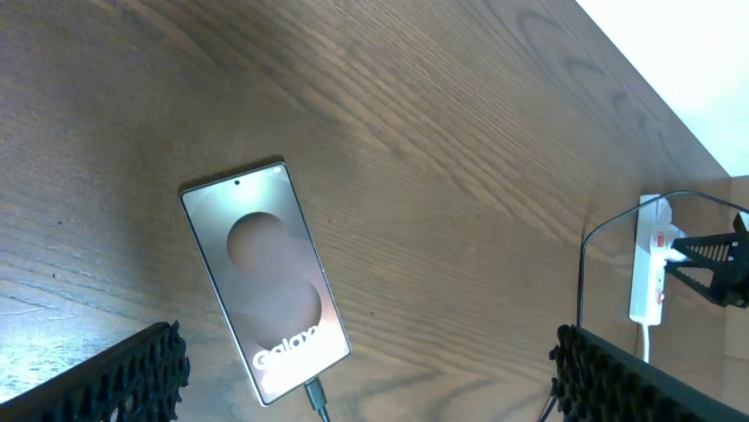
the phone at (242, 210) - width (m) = 0.08
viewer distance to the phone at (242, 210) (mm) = 269
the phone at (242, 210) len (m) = 0.16
